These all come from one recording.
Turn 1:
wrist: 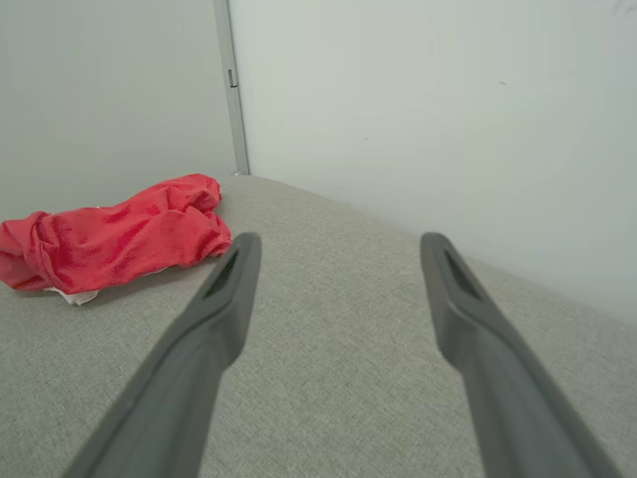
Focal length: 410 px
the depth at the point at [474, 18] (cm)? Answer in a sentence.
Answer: The image puts the point at [474, 18] at a depth of 47.8 centimeters.
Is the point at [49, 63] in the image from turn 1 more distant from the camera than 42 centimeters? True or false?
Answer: true
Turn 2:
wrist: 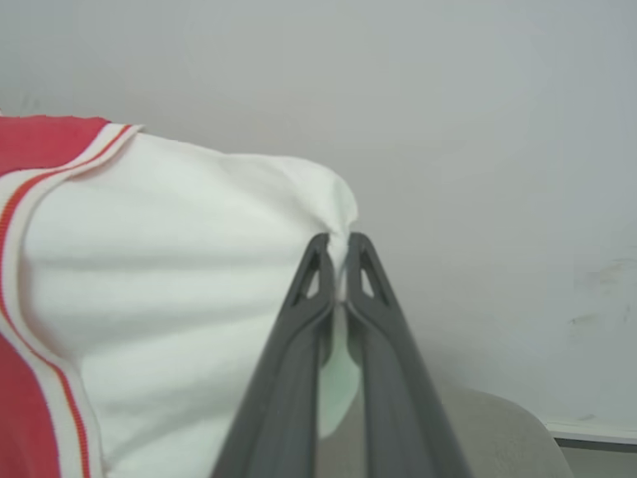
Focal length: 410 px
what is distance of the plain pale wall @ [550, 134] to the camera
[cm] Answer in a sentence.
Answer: Looking through the camera, the plain pale wall @ [550, 134] is about 42.1 centimeters away.
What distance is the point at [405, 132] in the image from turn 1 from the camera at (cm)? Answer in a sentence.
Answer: From where the picture was taken, the point at [405, 132] in the image from turn 1 is about 60.5 centimeters away.
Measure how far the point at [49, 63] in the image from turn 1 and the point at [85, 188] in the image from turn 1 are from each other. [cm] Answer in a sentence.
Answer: As the crow flies, the point at [49, 63] in the image from turn 1 to the point at [85, 188] in the image from turn 1 is 20.9 centimeters.
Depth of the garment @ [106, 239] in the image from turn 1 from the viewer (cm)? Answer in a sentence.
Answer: As far as I can tell, the garment @ [106, 239] in the image from turn 1 is 37.6 centimeters from the camera.
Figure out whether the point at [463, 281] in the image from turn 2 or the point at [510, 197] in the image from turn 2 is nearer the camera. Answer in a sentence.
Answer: Out of the point at [510, 197] in the image from turn 2 and the point at [463, 281] in the image from turn 2, closest to the camera is the point at [510, 197] in the image from turn 2.
